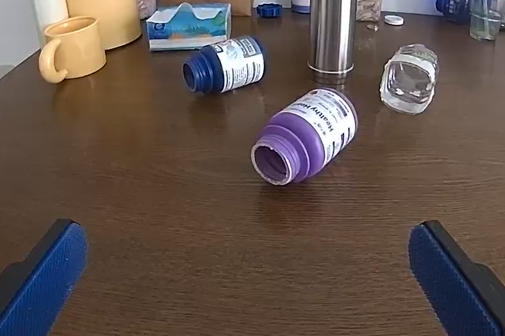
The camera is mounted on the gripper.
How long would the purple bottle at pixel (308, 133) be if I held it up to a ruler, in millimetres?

I make the purple bottle at pixel (308, 133) about 107 mm.

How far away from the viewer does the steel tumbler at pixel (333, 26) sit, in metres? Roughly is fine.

0.47 m.

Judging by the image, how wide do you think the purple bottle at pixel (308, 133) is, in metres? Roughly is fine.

Roughly 0.06 m.

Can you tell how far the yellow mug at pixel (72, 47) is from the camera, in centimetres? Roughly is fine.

53 cm or so.

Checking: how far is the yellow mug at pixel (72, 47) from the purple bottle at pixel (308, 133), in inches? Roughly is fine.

About 16 in, straight-line.

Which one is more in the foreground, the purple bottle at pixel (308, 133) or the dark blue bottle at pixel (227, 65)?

The closer one is the purple bottle.

